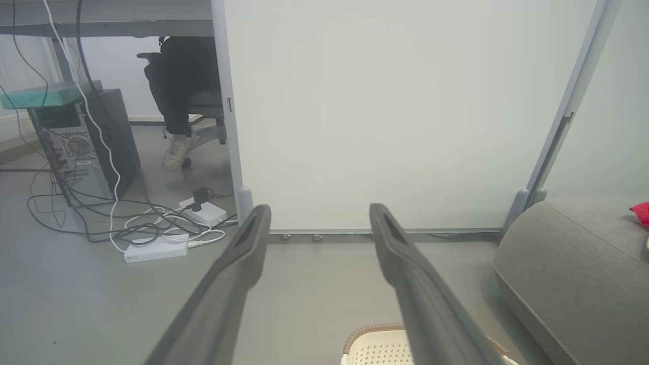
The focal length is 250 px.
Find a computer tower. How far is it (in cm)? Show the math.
Position in the image: (75, 150)
Opposite edges: (74, 101), (102, 203)
Apparent span = √((102 − 74)² + (203 − 101)²) = 106 px
Physical span ≈ 43.8 cm
Depth = focal length × physical span ÷ apparent span = 250 × 43.8 ÷ 106 = 103.3 cm
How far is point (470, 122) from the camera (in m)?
0.723
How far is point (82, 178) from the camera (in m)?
1.020
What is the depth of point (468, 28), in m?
0.606
